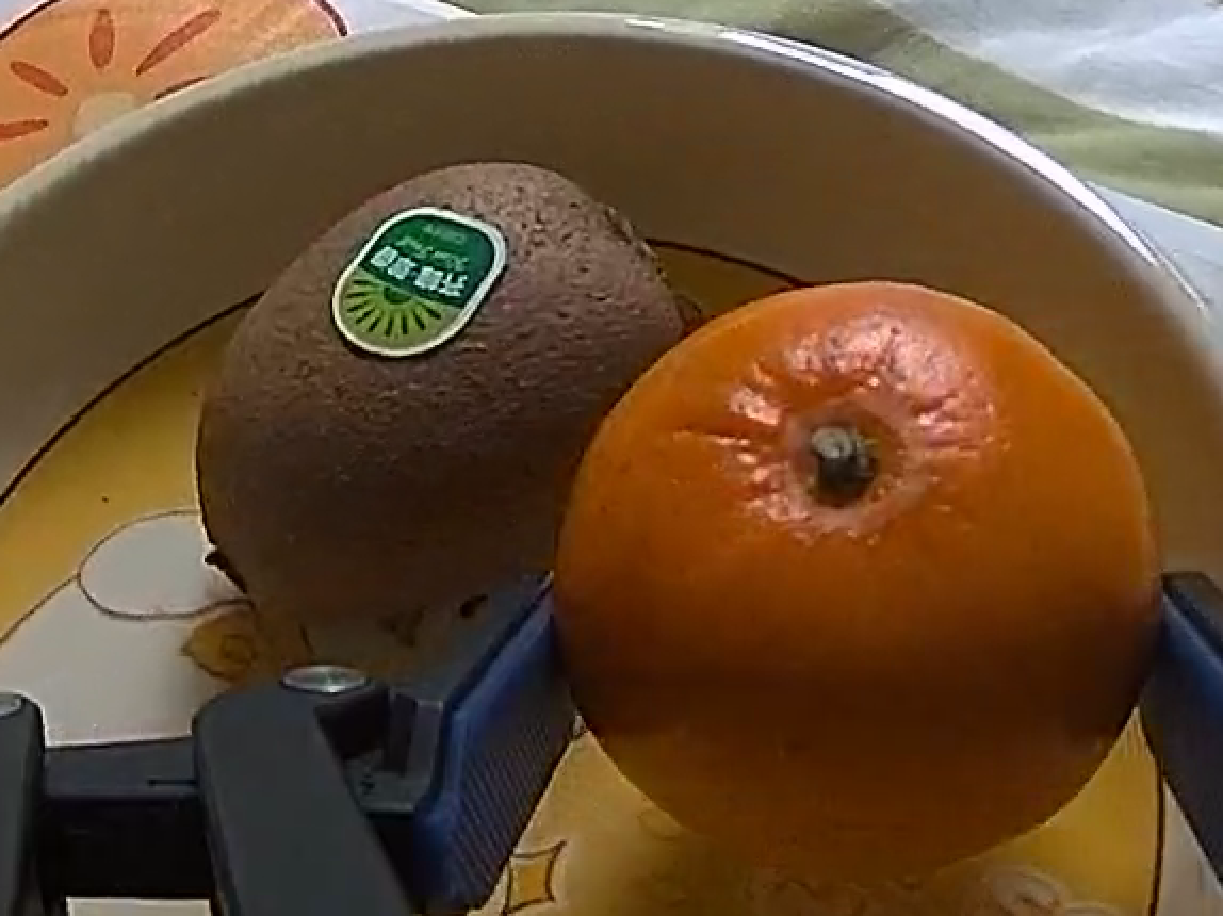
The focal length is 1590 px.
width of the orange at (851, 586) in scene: 1.9 inches
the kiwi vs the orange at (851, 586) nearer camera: the orange
